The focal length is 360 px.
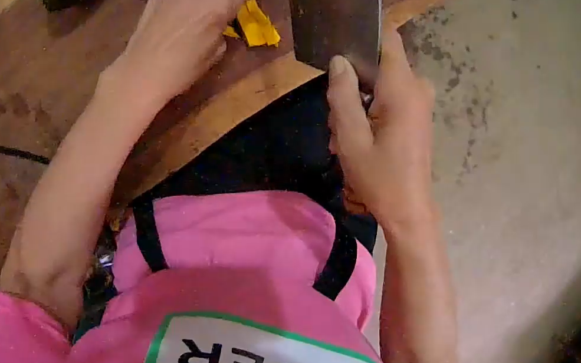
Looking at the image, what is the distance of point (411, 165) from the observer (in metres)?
0.216

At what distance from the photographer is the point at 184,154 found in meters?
0.372

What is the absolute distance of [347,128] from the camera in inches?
8.68

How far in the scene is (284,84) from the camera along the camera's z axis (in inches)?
14.53

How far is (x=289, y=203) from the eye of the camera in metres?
0.400

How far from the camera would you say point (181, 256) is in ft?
1.152

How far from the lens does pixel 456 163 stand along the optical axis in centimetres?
114.4

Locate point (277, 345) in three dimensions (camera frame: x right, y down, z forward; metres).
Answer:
(-0.007, 0.116, 0.236)

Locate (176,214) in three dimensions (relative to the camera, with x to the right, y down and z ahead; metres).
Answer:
(-0.120, 0.038, 0.373)

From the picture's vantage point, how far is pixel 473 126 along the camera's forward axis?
1111 mm

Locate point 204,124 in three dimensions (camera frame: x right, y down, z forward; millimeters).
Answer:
(-90, -59, 366)

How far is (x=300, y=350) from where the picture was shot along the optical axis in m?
0.240
